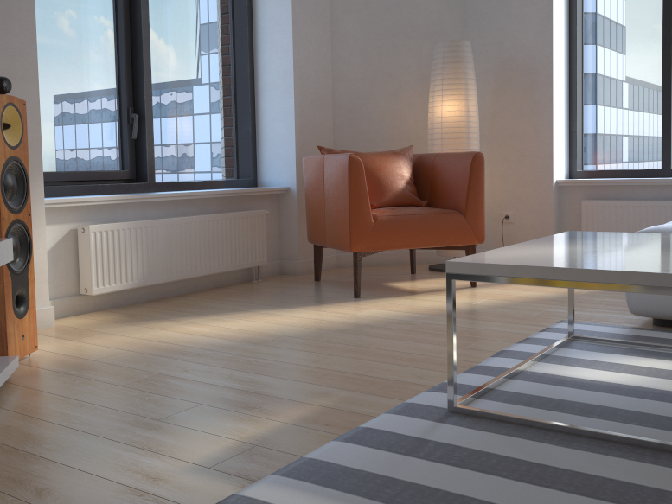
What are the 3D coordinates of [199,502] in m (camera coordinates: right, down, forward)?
(-0.30, 0.54, 1.67)

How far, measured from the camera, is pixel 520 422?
82.7 inches

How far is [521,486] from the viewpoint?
170cm

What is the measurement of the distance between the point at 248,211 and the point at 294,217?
0.45m

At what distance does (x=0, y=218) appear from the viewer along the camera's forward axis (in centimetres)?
273

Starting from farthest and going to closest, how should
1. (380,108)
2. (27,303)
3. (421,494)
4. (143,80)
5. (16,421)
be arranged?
(380,108), (143,80), (27,303), (16,421), (421,494)

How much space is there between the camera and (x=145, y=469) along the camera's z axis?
6.08 ft

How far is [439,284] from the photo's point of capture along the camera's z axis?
4665 mm

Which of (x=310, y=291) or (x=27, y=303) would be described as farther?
(x=310, y=291)

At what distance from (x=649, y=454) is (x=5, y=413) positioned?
1794mm

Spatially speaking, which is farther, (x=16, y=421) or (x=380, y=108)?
(x=380, y=108)

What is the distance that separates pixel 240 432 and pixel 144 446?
10.2 inches

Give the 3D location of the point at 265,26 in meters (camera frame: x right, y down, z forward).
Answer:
(-0.48, -1.54, 5.15)

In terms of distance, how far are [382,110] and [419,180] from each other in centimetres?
88

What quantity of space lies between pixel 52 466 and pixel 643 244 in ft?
6.19

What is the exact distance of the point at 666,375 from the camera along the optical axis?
8.40ft

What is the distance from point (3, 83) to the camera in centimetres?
276

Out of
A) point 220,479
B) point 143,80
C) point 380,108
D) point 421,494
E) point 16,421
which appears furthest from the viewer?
point 380,108

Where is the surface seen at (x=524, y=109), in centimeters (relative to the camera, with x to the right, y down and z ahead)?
(132, -100, 538)

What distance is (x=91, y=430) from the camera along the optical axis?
84.0 inches

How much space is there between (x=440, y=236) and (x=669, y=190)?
5.73ft

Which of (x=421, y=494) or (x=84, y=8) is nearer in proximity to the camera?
(x=421, y=494)

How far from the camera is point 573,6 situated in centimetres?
545
